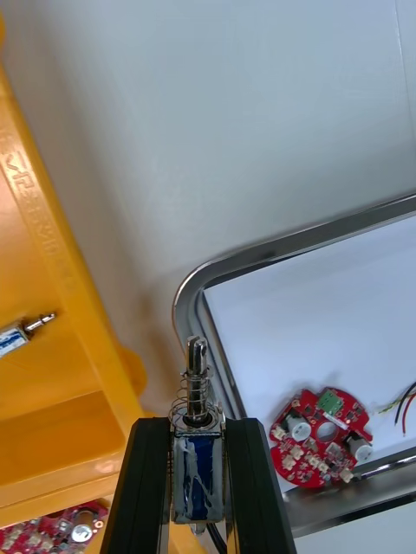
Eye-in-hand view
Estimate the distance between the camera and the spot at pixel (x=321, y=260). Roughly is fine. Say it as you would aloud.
Twenty-five centimetres
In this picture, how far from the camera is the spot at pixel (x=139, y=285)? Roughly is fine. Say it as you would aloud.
Twenty-five centimetres
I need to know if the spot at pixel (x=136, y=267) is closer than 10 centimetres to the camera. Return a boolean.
False
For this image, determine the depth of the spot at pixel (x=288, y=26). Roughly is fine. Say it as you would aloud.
Twenty-one centimetres
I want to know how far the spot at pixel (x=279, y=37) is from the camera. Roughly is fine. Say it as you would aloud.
Twenty-one centimetres
